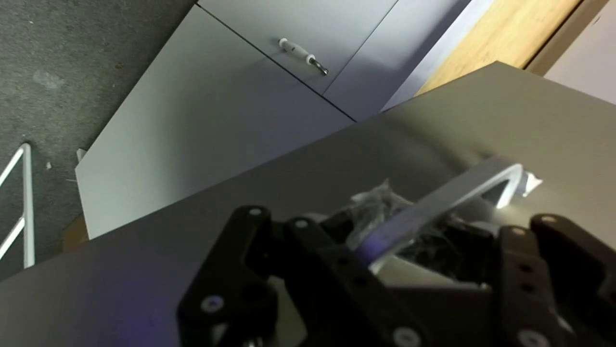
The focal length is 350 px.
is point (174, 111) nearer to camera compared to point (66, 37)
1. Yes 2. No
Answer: 1. Yes
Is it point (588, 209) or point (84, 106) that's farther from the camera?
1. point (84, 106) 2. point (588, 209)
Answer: 1. point (84, 106)
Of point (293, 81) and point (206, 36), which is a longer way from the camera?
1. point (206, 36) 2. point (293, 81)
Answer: 1. point (206, 36)
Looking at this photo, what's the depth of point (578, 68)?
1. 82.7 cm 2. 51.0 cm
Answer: 2. 51.0 cm
